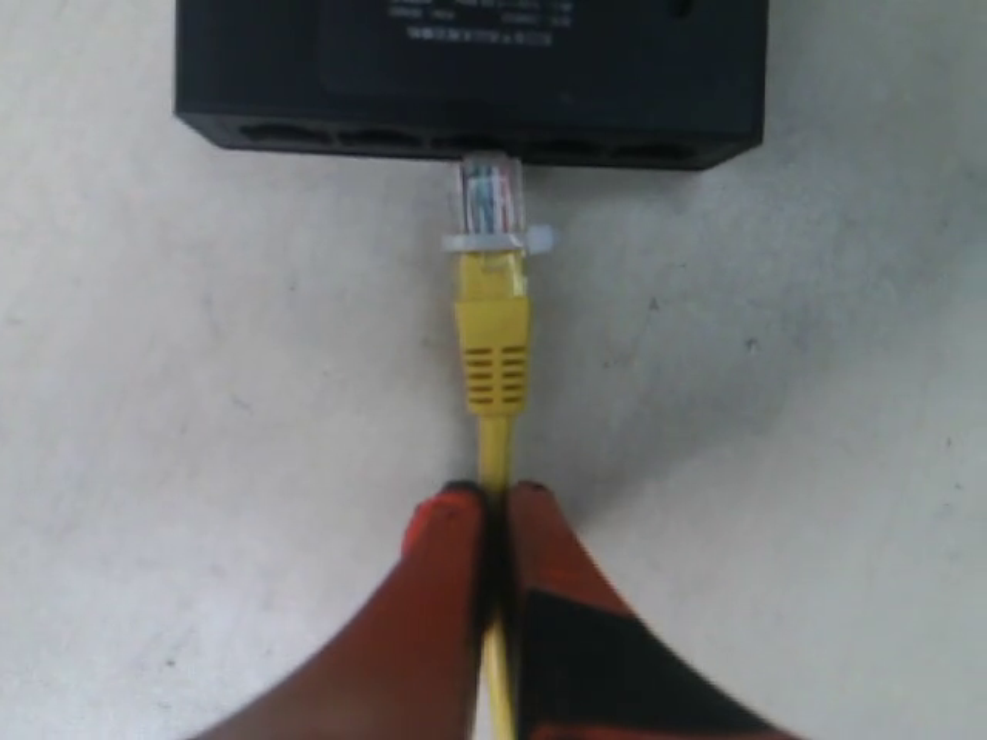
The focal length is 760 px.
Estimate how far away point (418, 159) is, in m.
0.126
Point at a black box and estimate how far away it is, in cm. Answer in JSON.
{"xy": [611, 84], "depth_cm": 10.2}
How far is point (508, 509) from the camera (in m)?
0.105
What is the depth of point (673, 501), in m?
0.133
